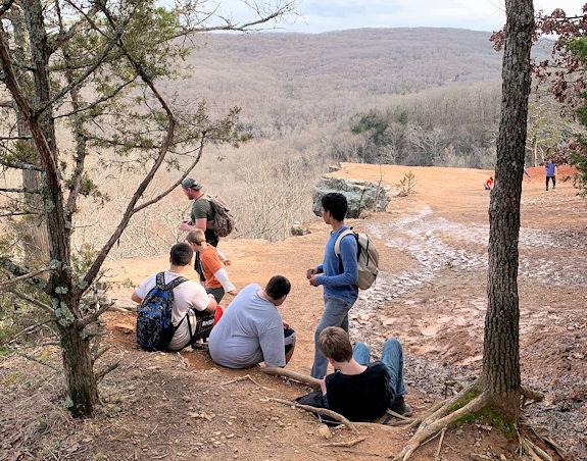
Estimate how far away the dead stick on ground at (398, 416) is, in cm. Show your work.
Opposite edges: (387, 412), (410, 418)
Real size ≈ 19.7 cm
Apparent size = √((410 − 387)² + (418 − 412)²) = 24 px
Focal length ≈ 550 px
Distance from the camera = focal length × real size ÷ apparent size = 550 × 19.7 ÷ 24 = 451.5 cm
